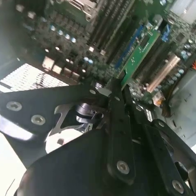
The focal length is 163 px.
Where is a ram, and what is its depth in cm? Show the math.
Pixel: (141, 53)
Opposite edges: (121, 79), (154, 30)
Size in the image = sqrt((154 - 121)^2 + (79 - 30)^2) = 59 px
Actual size ≈ 5.3 cm
Depth = focal length * actual size / size in the image = 163 * 5.3 / 59 = 14.6 cm
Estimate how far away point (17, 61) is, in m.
0.283
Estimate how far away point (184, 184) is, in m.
0.070
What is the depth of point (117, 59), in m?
0.318
